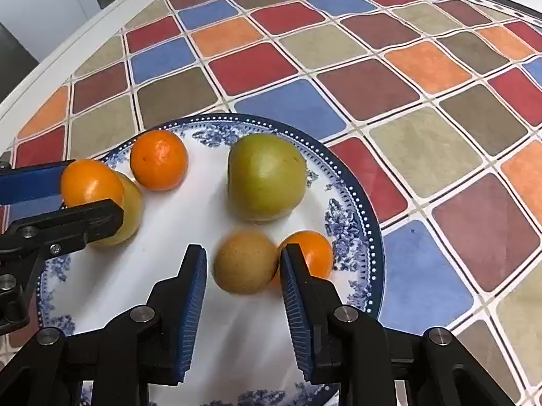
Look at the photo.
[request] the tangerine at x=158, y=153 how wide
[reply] Best guess: 1.5 inches.
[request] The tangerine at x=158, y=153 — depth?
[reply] 7.7 inches or so.
